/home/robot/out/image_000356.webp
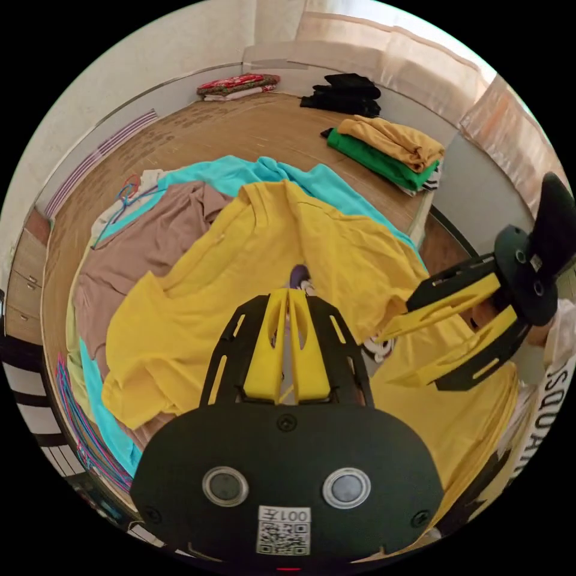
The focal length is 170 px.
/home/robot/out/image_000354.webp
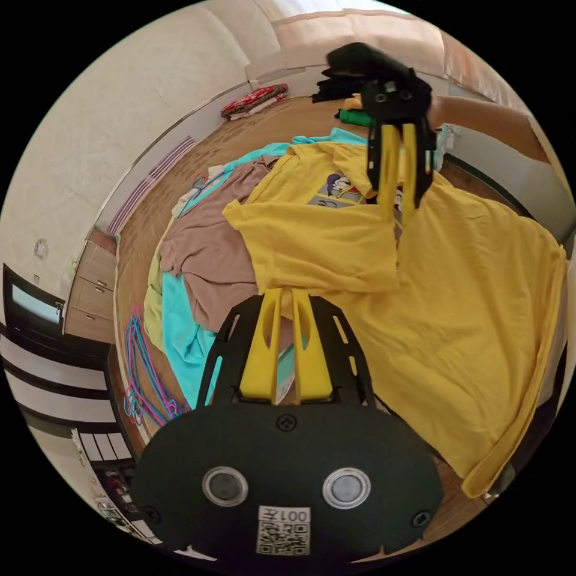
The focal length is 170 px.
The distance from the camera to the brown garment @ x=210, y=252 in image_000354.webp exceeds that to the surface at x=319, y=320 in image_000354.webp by 26 centimeters.
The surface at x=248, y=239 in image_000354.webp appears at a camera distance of 28 centimeters.
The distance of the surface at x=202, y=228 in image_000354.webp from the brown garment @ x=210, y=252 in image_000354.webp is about 12 centimeters.
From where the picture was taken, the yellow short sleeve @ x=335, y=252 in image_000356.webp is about 24 centimeters away.
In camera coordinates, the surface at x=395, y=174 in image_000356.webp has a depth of 37 centimeters.
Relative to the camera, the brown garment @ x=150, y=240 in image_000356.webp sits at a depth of 26 centimeters.
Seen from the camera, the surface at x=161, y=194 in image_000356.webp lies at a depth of 29 centimeters.
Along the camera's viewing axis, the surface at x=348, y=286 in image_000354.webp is 20 centimeters out.
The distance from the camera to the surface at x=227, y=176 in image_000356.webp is 29 centimeters.
